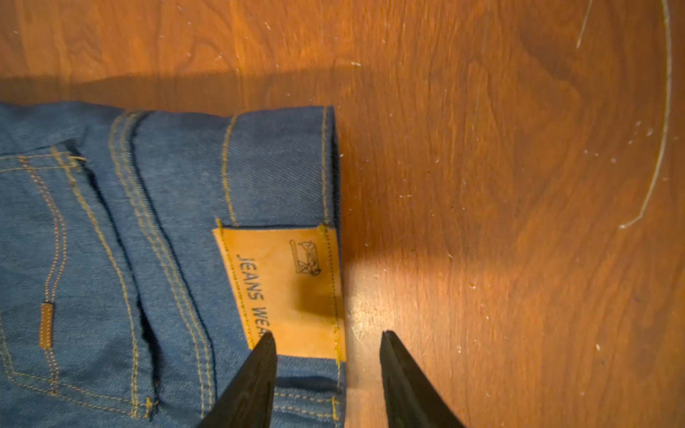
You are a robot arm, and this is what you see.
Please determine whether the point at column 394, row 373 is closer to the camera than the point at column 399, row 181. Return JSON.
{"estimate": true}
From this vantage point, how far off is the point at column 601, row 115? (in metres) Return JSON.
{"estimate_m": 0.108}
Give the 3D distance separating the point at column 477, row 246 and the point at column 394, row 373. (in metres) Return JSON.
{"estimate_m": 0.076}
